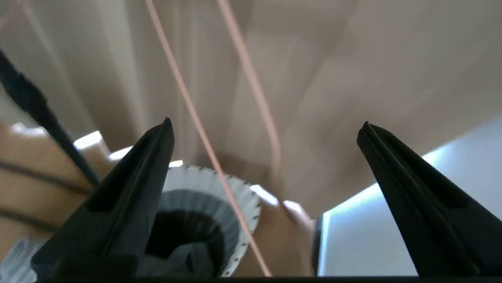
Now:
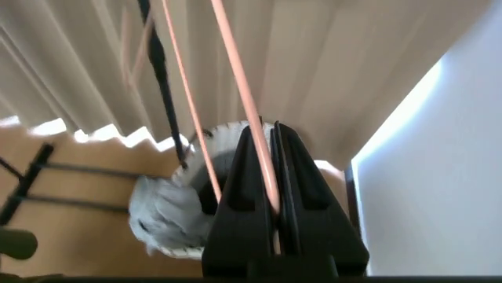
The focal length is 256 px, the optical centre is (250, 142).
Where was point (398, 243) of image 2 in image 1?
out of view
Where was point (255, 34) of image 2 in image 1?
[215, 69]
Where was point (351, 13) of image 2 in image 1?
[344, 69]
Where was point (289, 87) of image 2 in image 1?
[258, 133]
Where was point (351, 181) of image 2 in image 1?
[319, 233]
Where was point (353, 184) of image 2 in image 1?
[320, 239]
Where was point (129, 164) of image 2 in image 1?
[71, 171]
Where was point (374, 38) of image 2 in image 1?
[369, 102]
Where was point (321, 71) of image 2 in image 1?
[298, 124]
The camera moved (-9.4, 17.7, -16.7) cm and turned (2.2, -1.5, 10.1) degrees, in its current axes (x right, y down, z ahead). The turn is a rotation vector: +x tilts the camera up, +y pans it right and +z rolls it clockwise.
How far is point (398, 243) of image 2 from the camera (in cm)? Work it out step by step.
Match in image 1: out of view, so can't triangulate
Depth by eye ≈ 87.2 cm
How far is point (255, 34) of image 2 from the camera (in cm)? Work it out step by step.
Match in image 1: (215, 69)
Lens distortion: small
With the camera's turn undone = (215, 69) rotated by (-2.2, 1.5, -10.1) degrees = (211, 86)
Shift in y = 86 − 34 = 52 px
Pixels from centre = 86 − 142 = -56 px
Depth = (focal length × move down − pixels from centre × move ahead) ÷ shift = (256 × 17.7 − (-56) × (-16.7)) ÷ 52 = (4531.2 − 935.2) ÷ 52 = 3596 ÷ 52 = 69.2 cm
